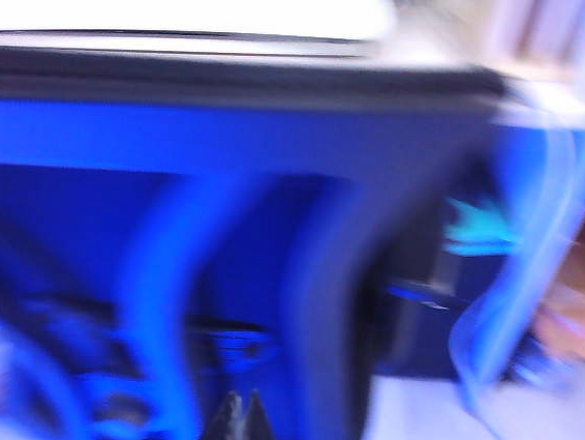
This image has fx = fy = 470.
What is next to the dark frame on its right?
A pale, curving cable-like strip is next to the dark frame on its right.

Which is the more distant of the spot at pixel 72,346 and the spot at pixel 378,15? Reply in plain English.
Between the spot at pixel 72,346 and the spot at pixel 378,15, the greater distance from the camera belongs to the spot at pixel 378,15.

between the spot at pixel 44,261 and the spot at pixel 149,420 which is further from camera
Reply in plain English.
Comparing the spot at pixel 149,420 and the spot at pixel 44,261, the more distant object is the spot at pixel 149,420.

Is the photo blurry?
Yes, the photo is quite blurry.

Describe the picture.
A blurry close-up shows a dark-framed, case-like object with a blue-lit interior and curved bands, with a pale surface and a pale cable-like strip to its right.

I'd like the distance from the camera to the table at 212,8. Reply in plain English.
The range from the camera to the table at 212,8 is 793 mm.

